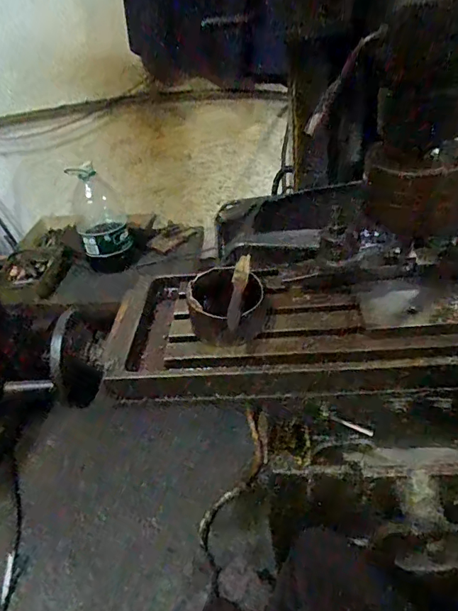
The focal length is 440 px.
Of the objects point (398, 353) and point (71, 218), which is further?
point (71, 218)

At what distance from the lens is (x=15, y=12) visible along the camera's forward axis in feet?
4.60

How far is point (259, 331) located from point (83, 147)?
1.43m

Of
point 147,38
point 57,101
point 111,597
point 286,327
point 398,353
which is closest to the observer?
point 398,353

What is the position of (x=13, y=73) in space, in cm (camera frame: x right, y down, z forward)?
(-77.2, -83.0, 157.1)

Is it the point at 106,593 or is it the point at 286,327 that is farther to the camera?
the point at 106,593

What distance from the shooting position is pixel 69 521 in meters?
1.28

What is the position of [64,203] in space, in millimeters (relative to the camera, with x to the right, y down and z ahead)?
(-711, -439, 1896)

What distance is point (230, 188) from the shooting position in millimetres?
1789

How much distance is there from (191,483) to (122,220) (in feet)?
3.05

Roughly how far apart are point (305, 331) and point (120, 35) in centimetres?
128.5

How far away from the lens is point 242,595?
0.98 meters

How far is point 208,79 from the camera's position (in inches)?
58.58

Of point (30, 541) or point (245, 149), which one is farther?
point (245, 149)

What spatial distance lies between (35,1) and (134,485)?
60.62 inches

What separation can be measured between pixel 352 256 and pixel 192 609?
2.879ft

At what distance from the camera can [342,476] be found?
2.135 ft

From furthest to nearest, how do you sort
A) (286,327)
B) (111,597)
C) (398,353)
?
(111,597) > (286,327) > (398,353)

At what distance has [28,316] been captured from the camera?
1.53m

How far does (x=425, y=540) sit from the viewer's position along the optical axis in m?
0.60

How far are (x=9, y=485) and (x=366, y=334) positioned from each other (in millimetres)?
1428

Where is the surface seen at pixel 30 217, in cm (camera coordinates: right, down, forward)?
(-88.2, -39.1, 195.0)

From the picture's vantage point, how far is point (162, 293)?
29.57 inches
